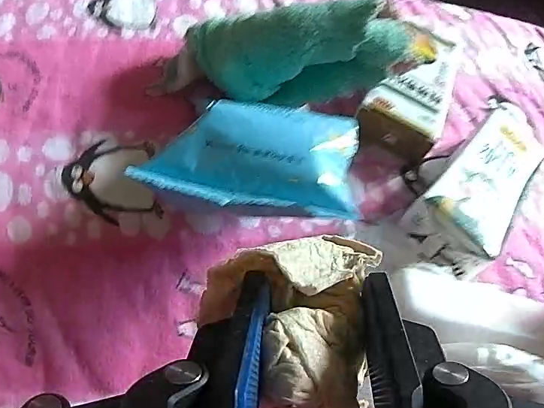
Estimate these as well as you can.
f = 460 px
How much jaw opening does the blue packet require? 4.5 cm
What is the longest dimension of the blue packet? 7.6 cm
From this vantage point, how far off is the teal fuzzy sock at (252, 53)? 24.2 cm
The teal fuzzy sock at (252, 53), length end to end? 9.4 cm
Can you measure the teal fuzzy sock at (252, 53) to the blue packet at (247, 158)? 8.9 cm
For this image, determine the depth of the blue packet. 17.7 cm
